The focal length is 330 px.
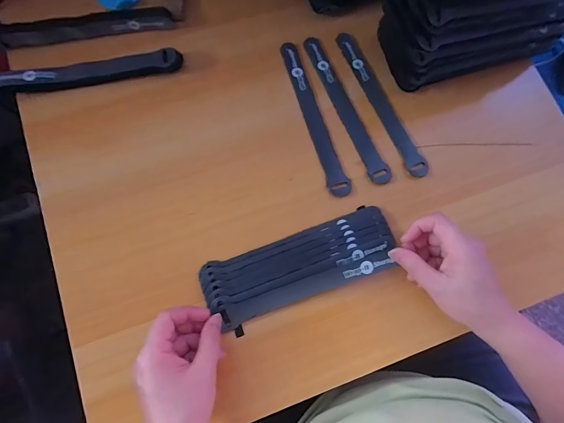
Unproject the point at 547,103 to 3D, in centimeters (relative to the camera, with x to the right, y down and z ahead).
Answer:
(33.1, -13.4, 39.4)

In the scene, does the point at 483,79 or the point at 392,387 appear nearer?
the point at 392,387

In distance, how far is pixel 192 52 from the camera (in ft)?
1.40

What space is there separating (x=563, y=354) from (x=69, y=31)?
0.64 m

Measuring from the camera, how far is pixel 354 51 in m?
0.42

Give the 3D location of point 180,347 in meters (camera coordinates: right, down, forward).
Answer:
(-0.093, 0.126, 0.318)

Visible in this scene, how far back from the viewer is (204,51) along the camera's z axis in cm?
42.7

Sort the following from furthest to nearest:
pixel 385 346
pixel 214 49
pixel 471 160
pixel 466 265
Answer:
1. pixel 214 49
2. pixel 471 160
3. pixel 385 346
4. pixel 466 265

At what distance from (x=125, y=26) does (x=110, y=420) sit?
0.45 m

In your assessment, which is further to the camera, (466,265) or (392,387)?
(392,387)

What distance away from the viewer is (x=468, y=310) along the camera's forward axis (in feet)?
0.95

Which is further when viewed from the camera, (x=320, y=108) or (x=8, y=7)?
(x=8, y=7)

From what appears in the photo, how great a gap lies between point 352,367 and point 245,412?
4.34 inches

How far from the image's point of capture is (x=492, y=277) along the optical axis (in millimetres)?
295

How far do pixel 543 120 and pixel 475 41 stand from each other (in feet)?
0.44

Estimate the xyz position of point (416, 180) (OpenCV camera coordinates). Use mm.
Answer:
(152, -35, 368)

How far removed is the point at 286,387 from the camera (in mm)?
329

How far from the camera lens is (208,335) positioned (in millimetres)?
308

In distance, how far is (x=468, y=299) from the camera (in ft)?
0.95

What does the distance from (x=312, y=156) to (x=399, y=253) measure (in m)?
0.14

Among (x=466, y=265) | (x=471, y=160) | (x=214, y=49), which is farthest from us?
(x=214, y=49)

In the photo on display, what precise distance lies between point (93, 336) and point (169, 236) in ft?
0.39

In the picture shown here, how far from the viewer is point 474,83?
0.40 m
